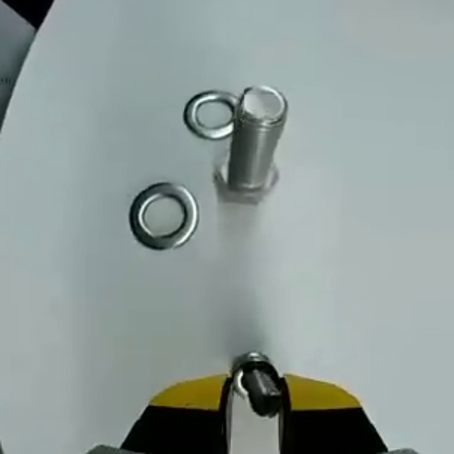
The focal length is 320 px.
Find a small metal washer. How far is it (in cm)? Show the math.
Location: (176, 192)
Opposite edges: (129, 216), (198, 216)
Size in the image = 198 - 129 = 69 px
Real size: about 3.7 cm
Distance = focal length * real size / size in the image = 320 * 3.7 / 69 = 17.2 cm
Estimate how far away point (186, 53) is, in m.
0.191
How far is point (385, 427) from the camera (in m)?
0.142
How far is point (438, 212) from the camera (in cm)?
17.6
